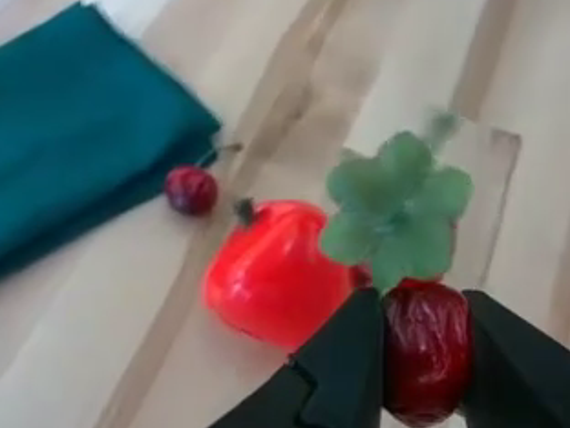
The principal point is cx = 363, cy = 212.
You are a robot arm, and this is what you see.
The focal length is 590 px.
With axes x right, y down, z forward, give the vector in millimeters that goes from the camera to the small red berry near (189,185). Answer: (-78, -12, 265)
